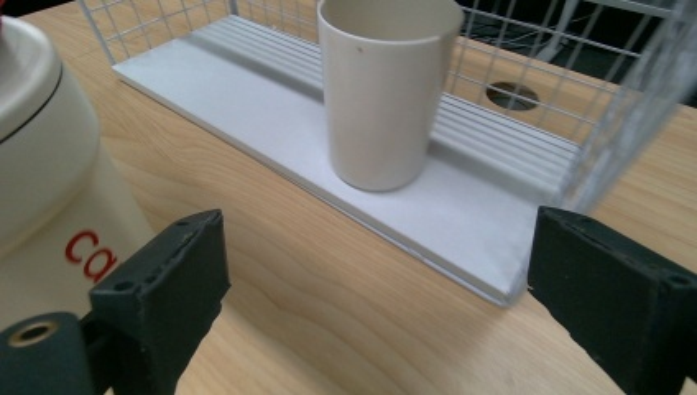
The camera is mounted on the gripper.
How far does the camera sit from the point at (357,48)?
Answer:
159 mm
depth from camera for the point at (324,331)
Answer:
192 mm
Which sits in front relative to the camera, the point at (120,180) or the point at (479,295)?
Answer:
the point at (120,180)
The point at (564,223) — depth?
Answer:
77 mm
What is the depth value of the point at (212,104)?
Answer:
300 mm
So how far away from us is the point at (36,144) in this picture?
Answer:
98 mm
